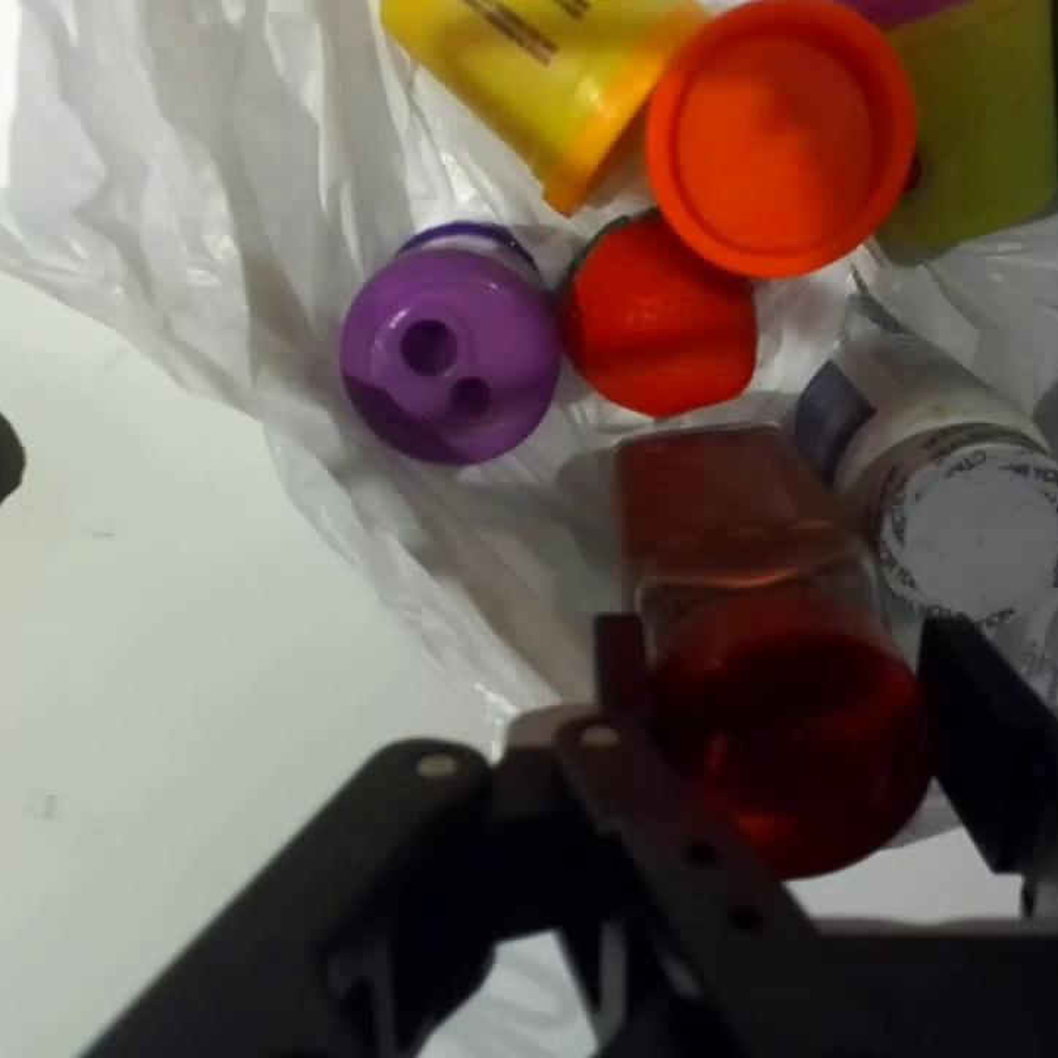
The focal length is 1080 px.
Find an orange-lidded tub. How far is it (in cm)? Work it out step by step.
Pixel: (781, 140)
Opposite edges: (645, 140), (914, 140)
Size in the image = 914 − 645 = 269 px
Real size ≈ 5.1 cm
Distance = focal length × real size / size in the image = 1080 × 5.1 / 269 = 20.5 cm
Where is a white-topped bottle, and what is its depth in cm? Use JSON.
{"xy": [977, 534], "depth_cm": 20.8}
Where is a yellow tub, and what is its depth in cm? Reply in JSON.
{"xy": [542, 68], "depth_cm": 21.0}
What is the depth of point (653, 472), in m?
0.21
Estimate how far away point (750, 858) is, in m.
0.10
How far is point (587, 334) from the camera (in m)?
0.24
